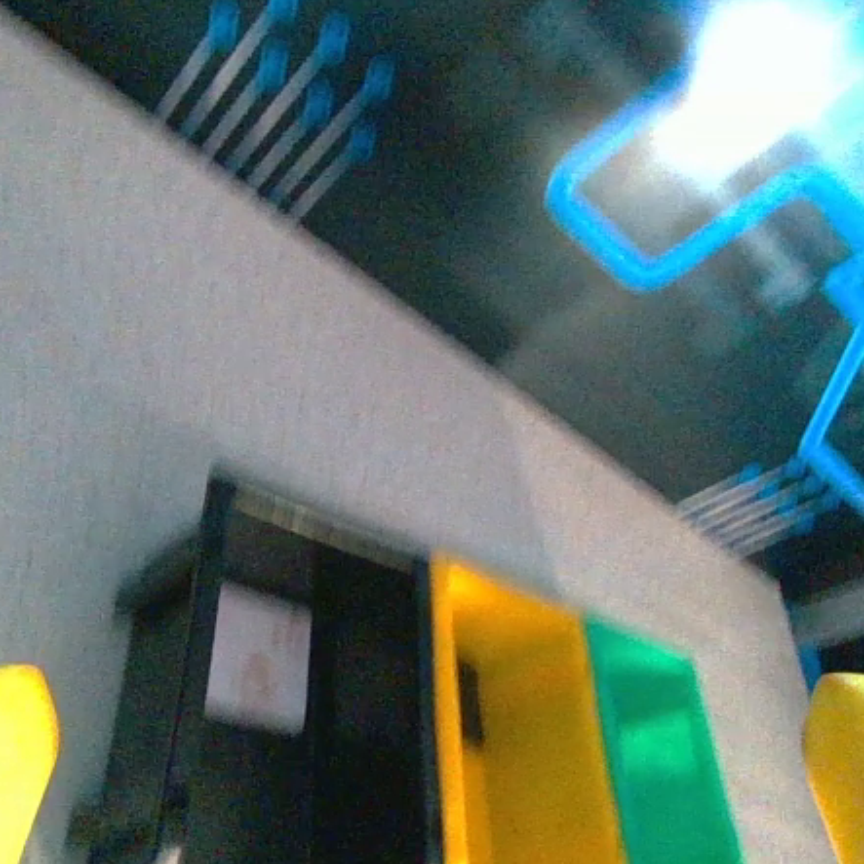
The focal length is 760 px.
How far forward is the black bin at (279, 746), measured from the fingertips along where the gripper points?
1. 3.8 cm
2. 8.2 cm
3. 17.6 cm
3. 17.6 cm

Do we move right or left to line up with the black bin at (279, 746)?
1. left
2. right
1. left

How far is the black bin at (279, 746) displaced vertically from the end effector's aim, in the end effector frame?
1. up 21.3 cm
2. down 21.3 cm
2. down 21.3 cm

